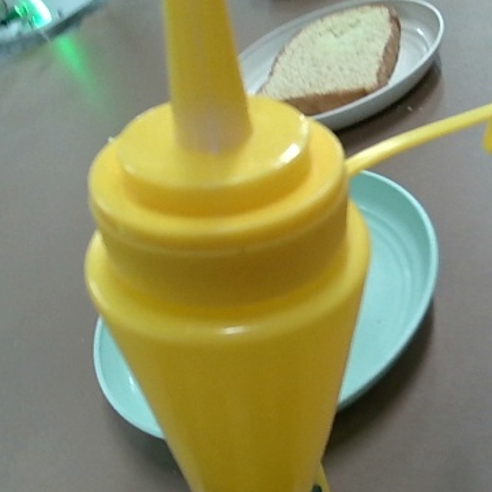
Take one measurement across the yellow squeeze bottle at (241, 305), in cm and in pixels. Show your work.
Real size: about 3.8 cm
Opposite edges: (86, 274), (353, 328)
Size in pixels = sqrt((353 - 86)^2 + (328 - 274)^2) = 272 px
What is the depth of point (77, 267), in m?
0.41
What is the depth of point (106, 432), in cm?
29.2
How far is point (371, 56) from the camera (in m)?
0.42
